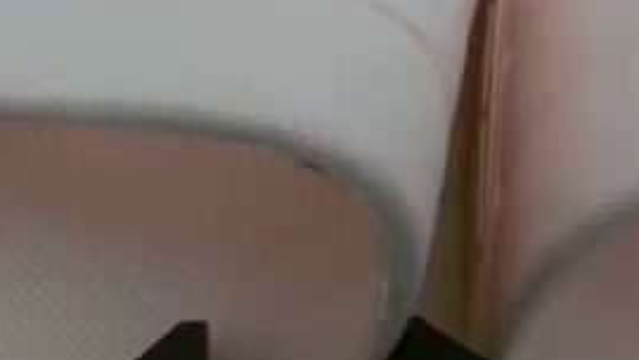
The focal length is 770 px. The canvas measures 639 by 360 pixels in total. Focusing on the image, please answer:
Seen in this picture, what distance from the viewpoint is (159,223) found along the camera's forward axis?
115 mm

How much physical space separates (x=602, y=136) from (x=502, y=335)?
27 millimetres

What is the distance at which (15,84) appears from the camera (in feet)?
0.275

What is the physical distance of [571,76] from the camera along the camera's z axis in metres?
0.105

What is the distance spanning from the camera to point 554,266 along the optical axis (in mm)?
95

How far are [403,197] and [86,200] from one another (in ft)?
0.175

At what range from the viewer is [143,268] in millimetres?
113

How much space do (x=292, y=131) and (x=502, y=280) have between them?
3.8cm

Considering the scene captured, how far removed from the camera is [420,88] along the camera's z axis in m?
0.096

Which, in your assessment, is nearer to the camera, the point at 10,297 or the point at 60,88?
the point at 60,88

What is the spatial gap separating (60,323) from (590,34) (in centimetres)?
8.4

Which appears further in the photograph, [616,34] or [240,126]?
[616,34]

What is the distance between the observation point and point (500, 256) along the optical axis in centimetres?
10.5

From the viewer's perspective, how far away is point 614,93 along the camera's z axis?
9.8 cm

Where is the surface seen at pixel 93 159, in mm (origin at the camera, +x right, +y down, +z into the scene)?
(-35, -3, 116)

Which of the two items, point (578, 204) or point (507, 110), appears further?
point (507, 110)

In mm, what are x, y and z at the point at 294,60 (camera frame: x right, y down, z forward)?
(-3, -13, 88)
